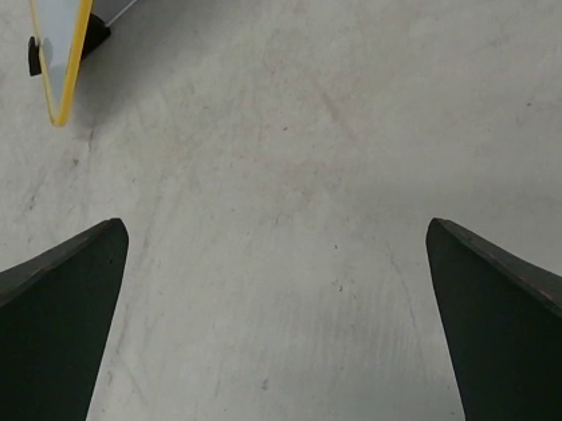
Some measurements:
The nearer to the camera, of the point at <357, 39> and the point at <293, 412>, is the point at <293, 412>.
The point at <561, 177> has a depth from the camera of 22.0 cm.
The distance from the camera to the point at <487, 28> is 25.6 cm.
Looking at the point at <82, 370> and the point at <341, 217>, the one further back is the point at <341, 217>.
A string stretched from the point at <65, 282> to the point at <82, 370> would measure 2.4 cm.
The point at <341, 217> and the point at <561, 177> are 10.1 cm apart.
